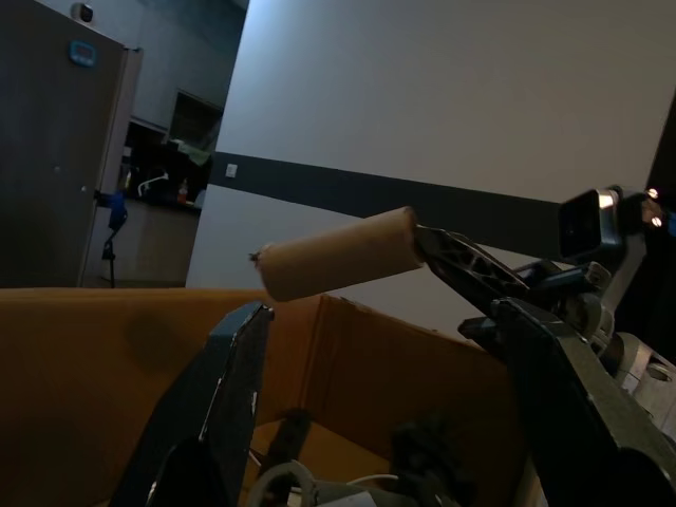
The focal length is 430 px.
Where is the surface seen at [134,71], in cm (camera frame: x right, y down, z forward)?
(-57.6, -50.5, 119.7)

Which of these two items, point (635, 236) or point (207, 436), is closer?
point (207, 436)

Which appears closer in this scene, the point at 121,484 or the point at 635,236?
the point at 121,484

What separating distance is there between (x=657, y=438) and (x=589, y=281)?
15.7cm

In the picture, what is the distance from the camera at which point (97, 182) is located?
1201 millimetres

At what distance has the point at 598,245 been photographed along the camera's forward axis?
0.222 meters

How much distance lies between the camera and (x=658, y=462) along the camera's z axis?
0.204 ft

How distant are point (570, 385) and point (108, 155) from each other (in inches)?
53.41

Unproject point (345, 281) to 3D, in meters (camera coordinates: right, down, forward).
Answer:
(0.003, 0.019, 0.278)

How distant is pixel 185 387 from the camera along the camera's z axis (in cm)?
7.5

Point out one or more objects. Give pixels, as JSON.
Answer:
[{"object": "tube", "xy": [339, 254]}]

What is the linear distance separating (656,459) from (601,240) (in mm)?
186

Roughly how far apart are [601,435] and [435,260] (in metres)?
0.172

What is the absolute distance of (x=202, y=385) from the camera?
75mm

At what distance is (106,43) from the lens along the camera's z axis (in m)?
1.143

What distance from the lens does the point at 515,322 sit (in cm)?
9.9

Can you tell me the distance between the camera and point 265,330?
106mm
